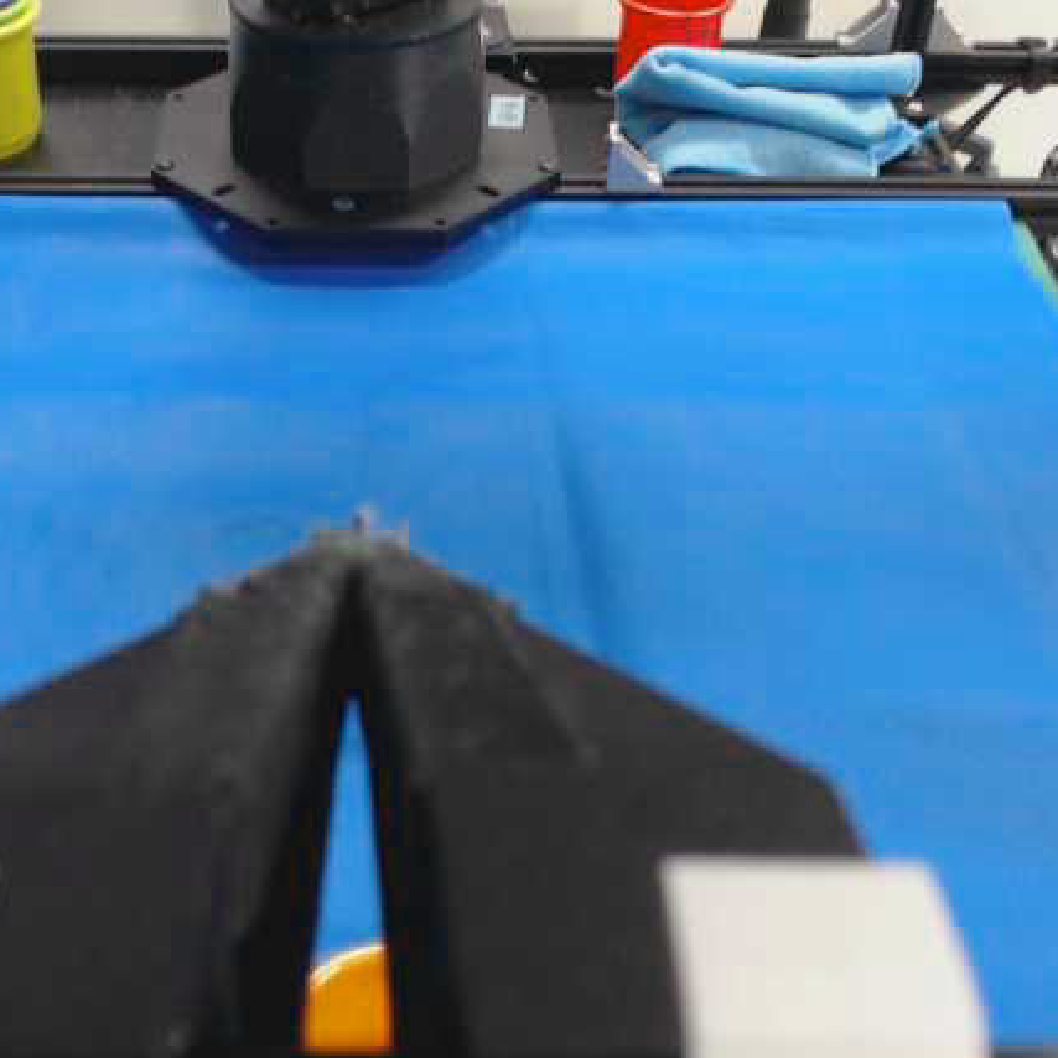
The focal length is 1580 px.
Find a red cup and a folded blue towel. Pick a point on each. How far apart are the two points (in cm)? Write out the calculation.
Red cup: at (672, 18), depth ≈ 90.5 cm
Folded blue towel: at (766, 110), depth ≈ 85.5 cm
Difference in the image plane ≈ 7.7 cm
Depth difference = 90.5 - 85.5 = 5.0 cm
Total distance = sqrt(difference in the image plane^2 + depth difference^2) = sqrt(7.7^2 + 5.0^2) = 9.2 cm
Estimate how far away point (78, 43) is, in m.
0.955
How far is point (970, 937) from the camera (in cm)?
45.5
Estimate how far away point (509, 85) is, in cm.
90.1
